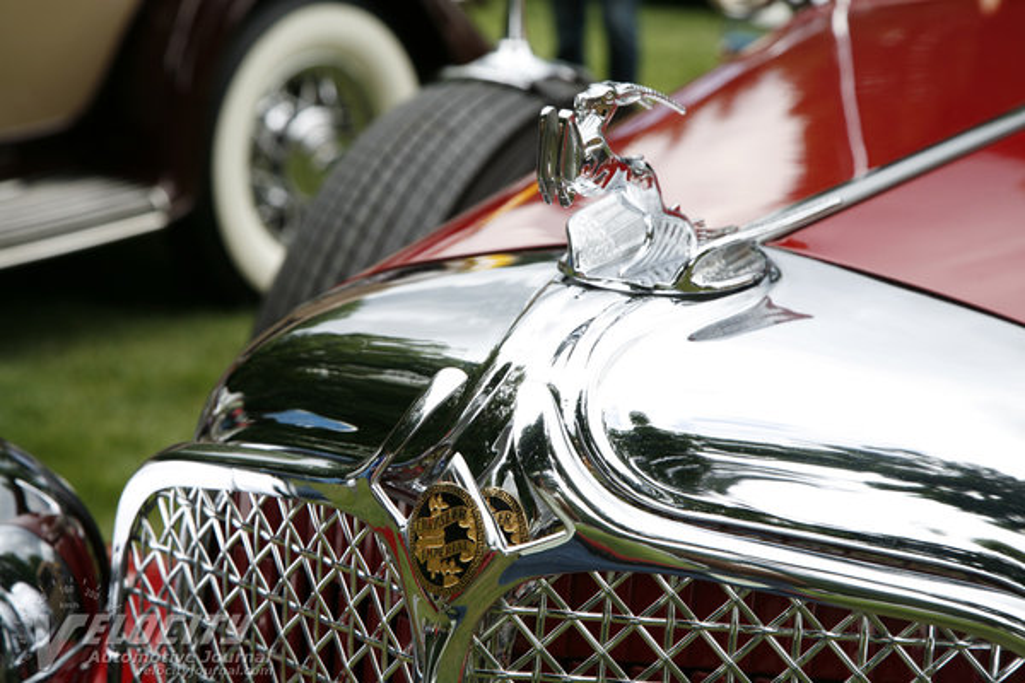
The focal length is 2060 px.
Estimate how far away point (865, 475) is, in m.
1.772
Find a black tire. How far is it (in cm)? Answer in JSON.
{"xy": [412, 180], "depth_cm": 276.6}
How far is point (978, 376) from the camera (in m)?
1.819
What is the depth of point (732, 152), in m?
2.199
